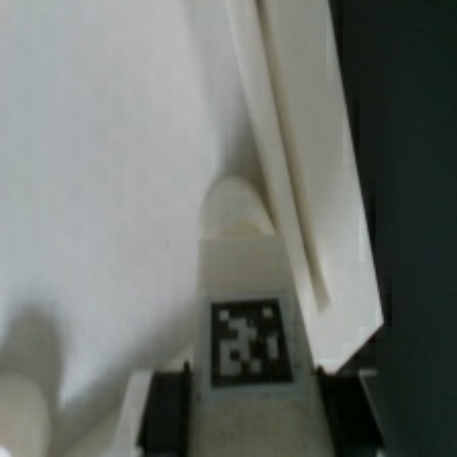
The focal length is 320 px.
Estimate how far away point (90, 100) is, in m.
0.13
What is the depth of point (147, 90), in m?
0.13
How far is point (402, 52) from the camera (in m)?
0.15
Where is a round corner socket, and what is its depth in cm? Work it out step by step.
Pixel: (241, 200)
Endpoints: (203, 209), (262, 205)
Size in pixels = √((262 - 203)² + (209 - 205)²) = 59 px
Physical size ≈ 2.6 cm
Depth = focal length × physical size / size in pixels = 320 × 2.6 / 59 = 14.1 cm
